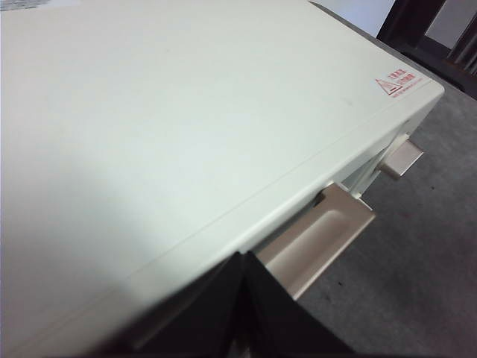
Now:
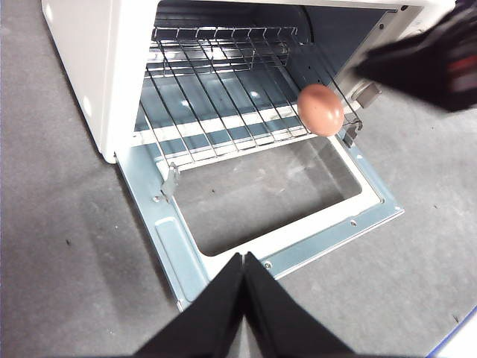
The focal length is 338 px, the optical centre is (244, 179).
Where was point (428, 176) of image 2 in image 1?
[456, 265]
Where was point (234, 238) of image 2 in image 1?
out of view
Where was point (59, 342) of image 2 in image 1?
out of view
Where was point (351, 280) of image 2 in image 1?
out of view
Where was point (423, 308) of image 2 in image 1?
out of view
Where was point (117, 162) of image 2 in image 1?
out of view
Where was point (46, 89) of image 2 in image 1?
out of view
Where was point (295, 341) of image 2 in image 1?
on the gripper
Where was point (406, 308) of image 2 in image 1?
out of view
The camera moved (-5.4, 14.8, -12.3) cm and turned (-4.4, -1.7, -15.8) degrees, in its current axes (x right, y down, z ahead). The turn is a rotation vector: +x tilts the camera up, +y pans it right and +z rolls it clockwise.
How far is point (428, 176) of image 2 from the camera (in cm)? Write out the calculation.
In image 1: (456, 265)
Lens distortion: small
With the camera's turn undone = (456, 265) rotated by (4.4, 1.7, 15.8) degrees = (437, 295)
Disparity in y = 295 - 176 = 119 px
Pixels from centre = 295 - 179 = 116 px
Depth = (focal length * move down - pixels from centre * move ahead) / disparity = (338 * 14.8 - 116 * (-12.3)) / 119 = (5002.4 - (-1426.8)) / 119 = 6429.2 / 119 = 54.0 cm
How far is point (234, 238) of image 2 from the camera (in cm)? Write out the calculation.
In image 1: out of view, so can't triangulate
Estimated depth ≈ 35.5 cm
